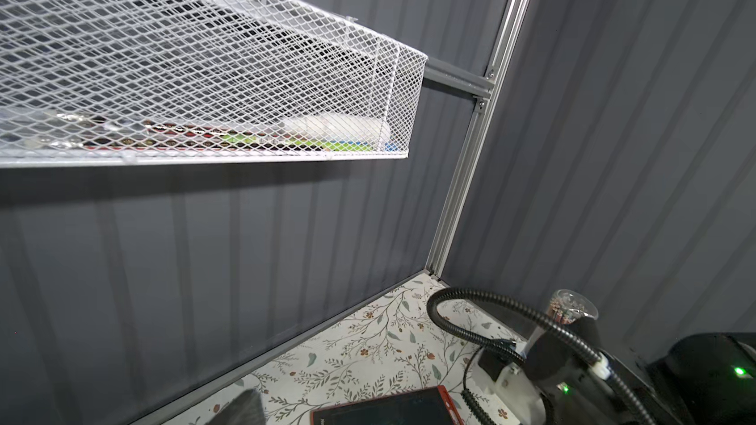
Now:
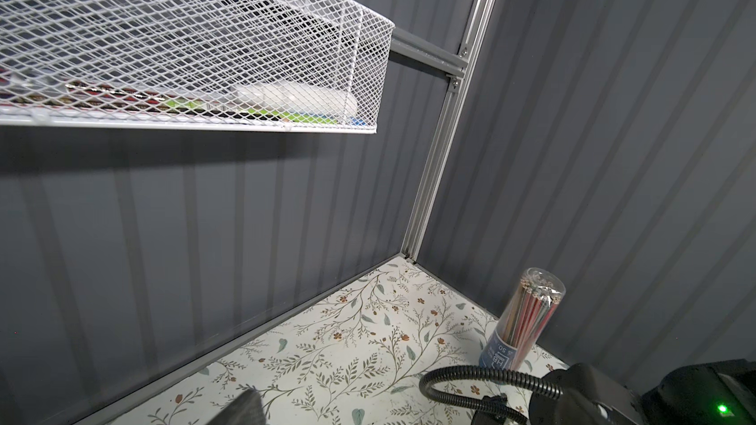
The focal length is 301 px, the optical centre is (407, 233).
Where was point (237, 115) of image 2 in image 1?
[285, 148]
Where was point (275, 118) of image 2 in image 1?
[318, 148]
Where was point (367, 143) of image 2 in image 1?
[395, 164]
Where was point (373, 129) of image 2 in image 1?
[405, 154]
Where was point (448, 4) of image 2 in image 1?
[476, 30]
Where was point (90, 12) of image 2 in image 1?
[162, 60]
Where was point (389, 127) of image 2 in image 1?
[417, 148]
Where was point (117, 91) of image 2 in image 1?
[187, 130]
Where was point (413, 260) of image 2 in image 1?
[438, 277]
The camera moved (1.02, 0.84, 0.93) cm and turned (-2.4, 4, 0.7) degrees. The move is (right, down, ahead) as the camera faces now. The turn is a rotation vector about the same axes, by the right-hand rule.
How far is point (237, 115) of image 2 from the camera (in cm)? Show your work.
Same point in image 1: (285, 148)
Lens distortion: small
With the camera's turn undone = (285, 148) rotated by (2.4, -4, -0.7) degrees = (257, 133)
Parallax in x = 257 - 237 = 20 px
Pixels from centre = 257 - 407 = -150 px
Depth = (focal length * move right - pixels from centre * move ahead) / parallax = (301 * 1.02 - (-150) * 0.93) / 20 = (307.02 - (-139.5)) / 20 = 446.52 / 20 = 22.3 cm
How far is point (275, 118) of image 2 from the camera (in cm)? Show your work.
Same point in image 1: (318, 148)
Lens distortion: small
With the camera's turn undone = (318, 148) rotated by (2.4, -4, -0.7) degrees = (292, 133)
Parallax in x = 292 - 275 = 17 px
Pixels from centre = 292 - 407 = -115 px
Depth = (focal length * move right - pixels from centre * move ahead) / parallax = (301 * 1.02 - (-115) * 0.93) / 17 = (307.02 - (-106.95)) / 17 = 413.97 / 17 = 24.4 cm
